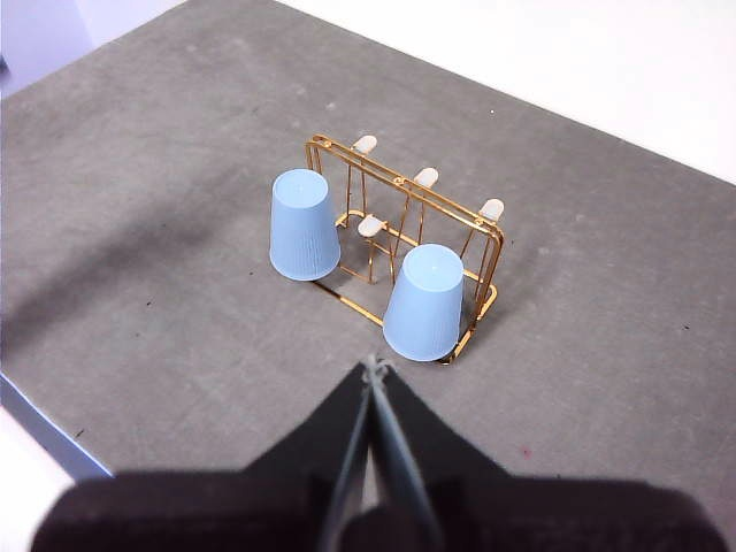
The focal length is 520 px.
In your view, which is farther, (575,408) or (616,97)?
(616,97)

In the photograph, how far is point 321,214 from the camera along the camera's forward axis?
52.2cm

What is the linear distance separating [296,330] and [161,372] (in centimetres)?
14.9

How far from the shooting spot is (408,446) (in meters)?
0.088

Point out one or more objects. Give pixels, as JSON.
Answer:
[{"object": "rack", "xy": [405, 185]}]

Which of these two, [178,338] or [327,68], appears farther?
[327,68]

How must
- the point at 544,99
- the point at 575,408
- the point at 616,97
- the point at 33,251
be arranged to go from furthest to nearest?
the point at 544,99, the point at 616,97, the point at 33,251, the point at 575,408

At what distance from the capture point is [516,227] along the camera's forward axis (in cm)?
69.6

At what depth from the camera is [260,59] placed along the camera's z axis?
897mm

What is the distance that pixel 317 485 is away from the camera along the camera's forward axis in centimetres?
6.3

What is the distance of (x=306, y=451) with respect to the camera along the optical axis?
8.5cm

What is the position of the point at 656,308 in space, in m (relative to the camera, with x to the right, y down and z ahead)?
(0.335, 0.041, 0.627)

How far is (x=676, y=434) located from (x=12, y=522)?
653mm

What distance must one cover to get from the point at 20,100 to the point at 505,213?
76.6 centimetres

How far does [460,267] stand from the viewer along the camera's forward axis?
47.3 centimetres

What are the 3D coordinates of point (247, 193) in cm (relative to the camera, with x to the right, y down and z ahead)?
(-17.9, -11.2, 71.8)

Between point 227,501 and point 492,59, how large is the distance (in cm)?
90.0

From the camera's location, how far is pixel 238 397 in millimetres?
549
